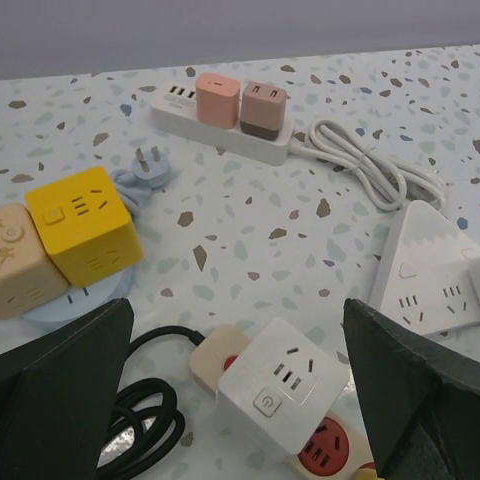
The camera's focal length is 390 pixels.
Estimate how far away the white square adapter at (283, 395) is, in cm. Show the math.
Physical size ~ 5.8 cm
Edge pixels: (235, 360), (320, 422)
Size in the image = sqrt((320 - 235)**2 + (422 - 360)**2) = 105 px
Depth = focal length * physical size / size in the image = 390 * 5.8 / 105 = 21.5 cm
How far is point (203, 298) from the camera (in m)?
0.34
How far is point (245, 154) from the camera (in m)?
0.43
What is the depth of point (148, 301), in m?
0.34
